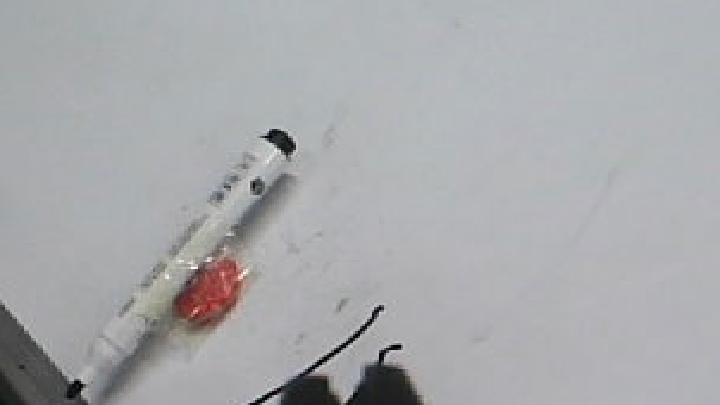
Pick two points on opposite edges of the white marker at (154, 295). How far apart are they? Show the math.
Actual size ≈ 12.8 cm
Edges: (72, 397), (288, 133)
Size in the image = √((288 − 72)² + (397 − 133)²) = 341 px
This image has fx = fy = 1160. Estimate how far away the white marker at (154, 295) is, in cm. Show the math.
Depth = focal length × actual size ÷ size in the image = 1160 × 12.8 ÷ 341 = 43.5 cm
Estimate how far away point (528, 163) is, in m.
0.424
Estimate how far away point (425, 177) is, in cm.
44.2
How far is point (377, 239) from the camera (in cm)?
43.4
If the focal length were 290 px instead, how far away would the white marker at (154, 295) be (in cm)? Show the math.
Depth = focal length × actual size ÷ size in the image = 290 × 12.8 ÷ 341 = 10.9 cm
